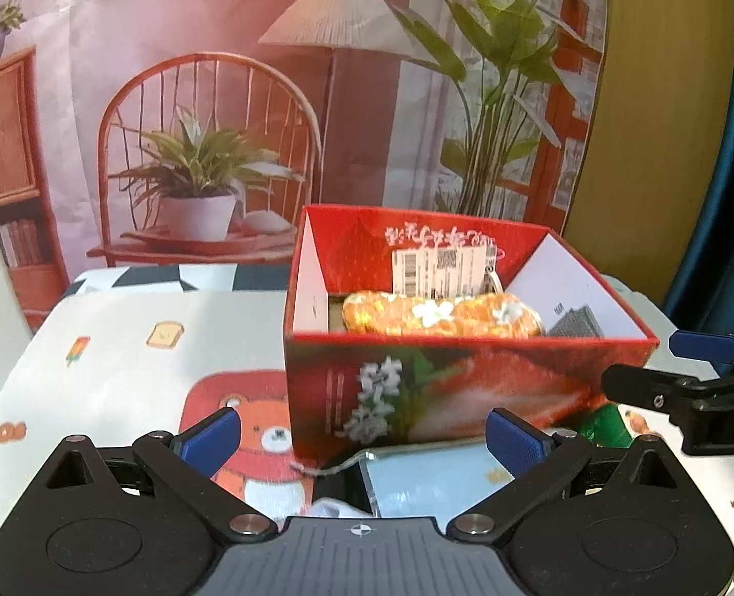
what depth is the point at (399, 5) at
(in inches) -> That's 18.4 inches.
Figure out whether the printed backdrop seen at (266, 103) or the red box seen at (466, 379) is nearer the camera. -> The red box is closer.
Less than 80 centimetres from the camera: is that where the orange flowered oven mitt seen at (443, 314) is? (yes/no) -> yes
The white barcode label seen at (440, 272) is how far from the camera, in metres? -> Close to 0.455 metres.
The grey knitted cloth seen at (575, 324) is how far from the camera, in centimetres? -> Maybe 31.5 centimetres.
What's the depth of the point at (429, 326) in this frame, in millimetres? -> Approximately 400 millimetres.
